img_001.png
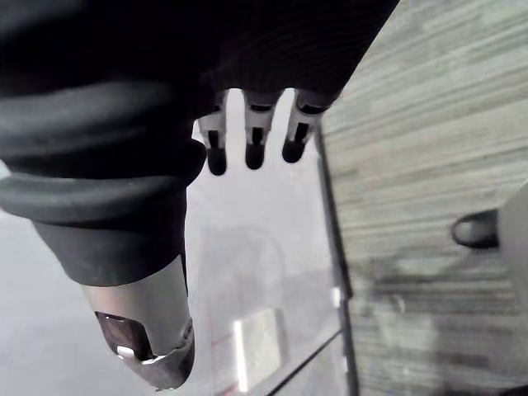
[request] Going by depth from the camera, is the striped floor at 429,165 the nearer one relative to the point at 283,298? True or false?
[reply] false
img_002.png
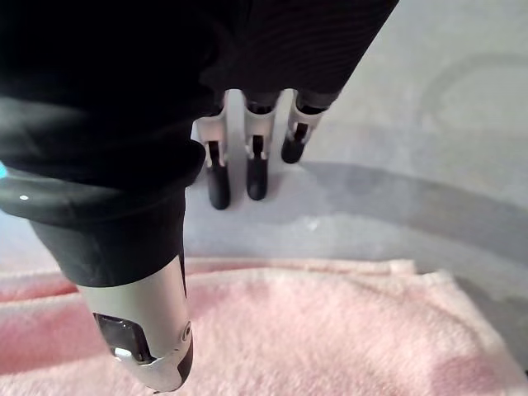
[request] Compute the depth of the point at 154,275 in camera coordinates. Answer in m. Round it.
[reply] 0.06m
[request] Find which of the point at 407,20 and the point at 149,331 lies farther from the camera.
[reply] the point at 407,20
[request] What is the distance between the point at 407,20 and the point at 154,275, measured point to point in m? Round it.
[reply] 0.19m
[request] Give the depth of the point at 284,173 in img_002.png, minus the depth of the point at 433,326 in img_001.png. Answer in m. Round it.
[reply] -0.31m
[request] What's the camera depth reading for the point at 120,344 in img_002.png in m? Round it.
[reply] 0.07m
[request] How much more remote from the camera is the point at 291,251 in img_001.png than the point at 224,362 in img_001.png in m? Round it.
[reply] 0.15m
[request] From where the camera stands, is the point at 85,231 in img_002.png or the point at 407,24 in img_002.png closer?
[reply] the point at 85,231 in img_002.png
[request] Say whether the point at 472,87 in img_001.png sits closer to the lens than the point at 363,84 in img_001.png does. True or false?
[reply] true
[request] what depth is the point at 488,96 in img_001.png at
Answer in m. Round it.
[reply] 0.45m
